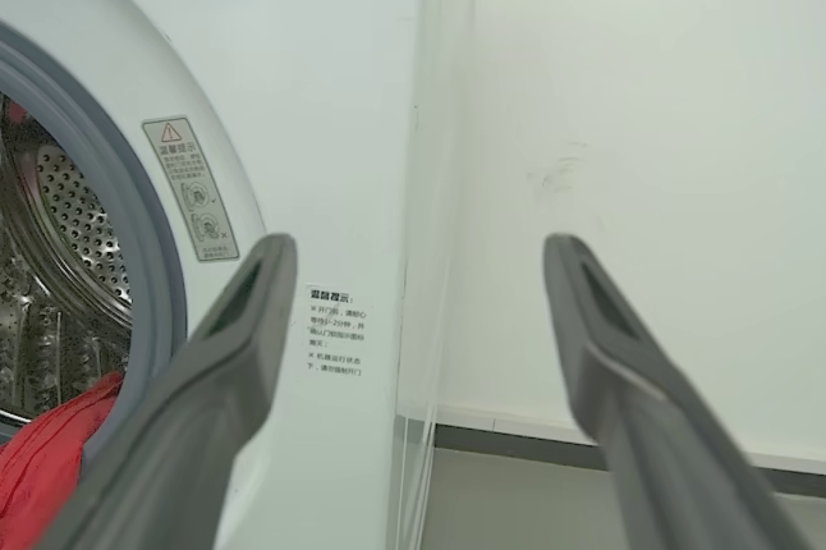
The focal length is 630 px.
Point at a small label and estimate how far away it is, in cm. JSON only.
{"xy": [184, 161], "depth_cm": 34.1}
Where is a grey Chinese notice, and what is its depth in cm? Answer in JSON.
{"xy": [338, 317], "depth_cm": 33.1}
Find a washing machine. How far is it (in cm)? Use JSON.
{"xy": [36, 10], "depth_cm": 32.9}
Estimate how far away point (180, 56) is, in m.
0.308
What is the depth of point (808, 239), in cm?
89.6
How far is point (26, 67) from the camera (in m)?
0.337
